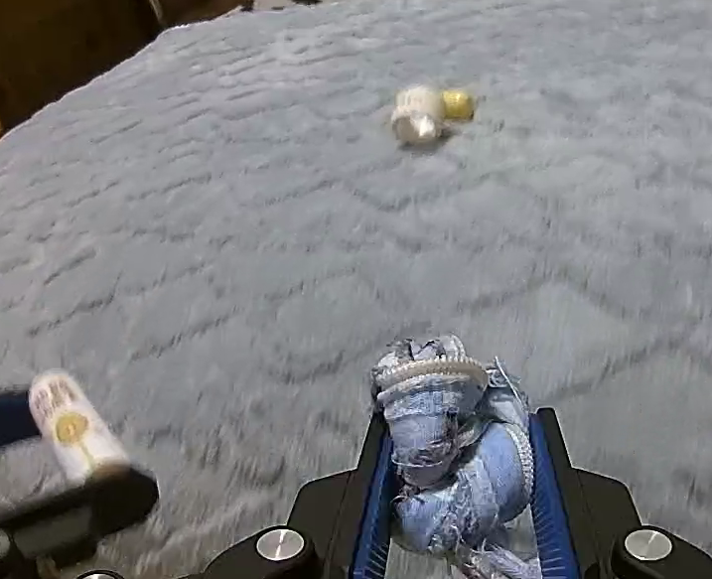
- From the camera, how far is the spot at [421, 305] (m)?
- 0.259 metres
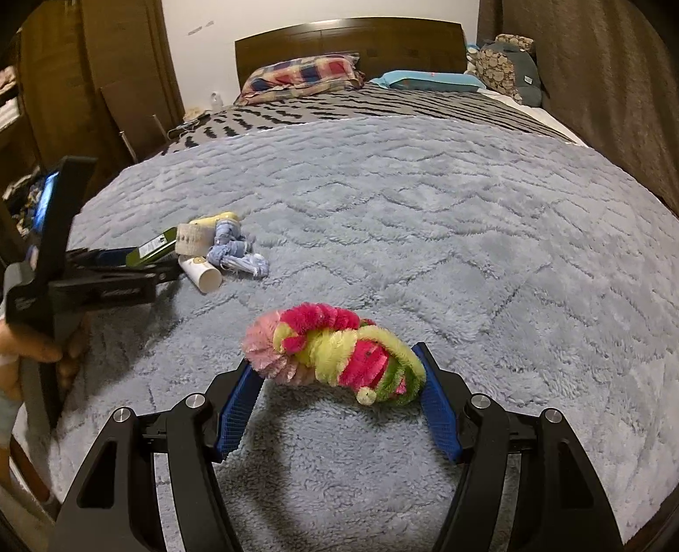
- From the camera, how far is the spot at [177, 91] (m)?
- 1.402 metres
